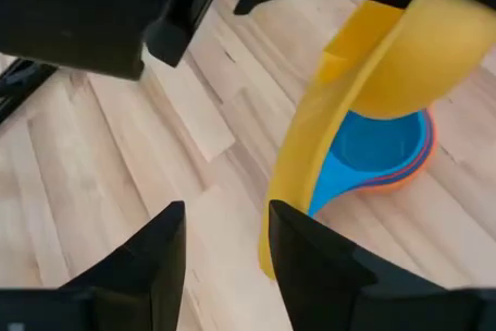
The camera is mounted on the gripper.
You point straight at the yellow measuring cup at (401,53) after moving 5.4 cm right and 4.6 cm up.
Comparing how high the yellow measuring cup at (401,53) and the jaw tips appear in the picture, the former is higher.
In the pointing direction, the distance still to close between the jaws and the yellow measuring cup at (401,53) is 1.8 cm.
